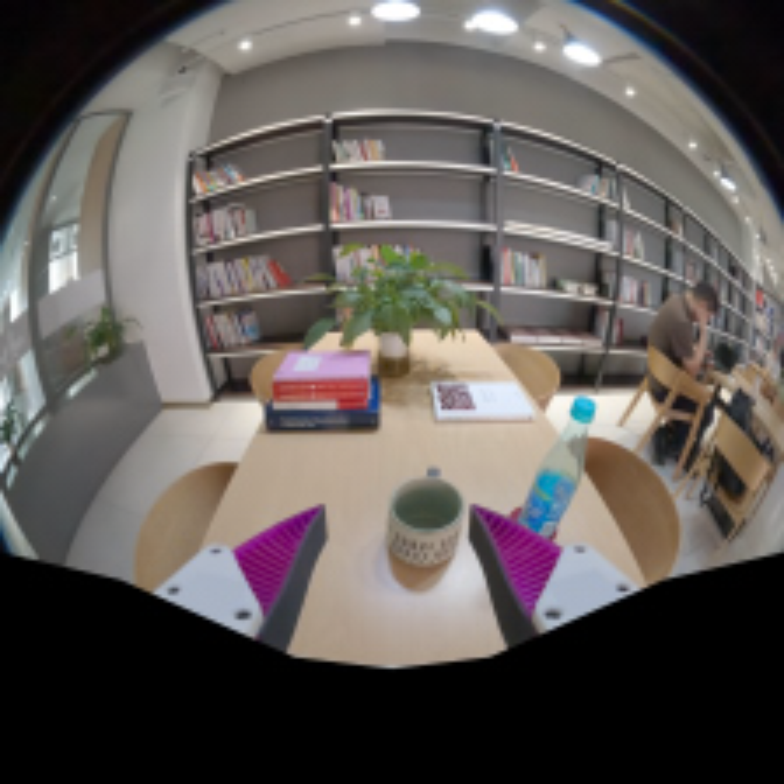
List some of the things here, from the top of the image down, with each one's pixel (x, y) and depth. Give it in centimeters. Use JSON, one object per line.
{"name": "green potted plant", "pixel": [390, 295], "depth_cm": 72.7}
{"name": "wooden chair", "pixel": [267, 365], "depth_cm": 100.6}
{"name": "wooden chair", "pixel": [533, 369], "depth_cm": 110.3}
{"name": "white book", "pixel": [453, 400], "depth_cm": 72.1}
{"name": "dark blue book", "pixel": [365, 418], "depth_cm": 63.9}
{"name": "clear plastic bottle", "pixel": [561, 467], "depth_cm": 32.4}
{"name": "ceramic mug", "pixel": [425, 516], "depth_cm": 41.9}
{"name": "wooden chair", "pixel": [180, 519], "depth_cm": 47.7}

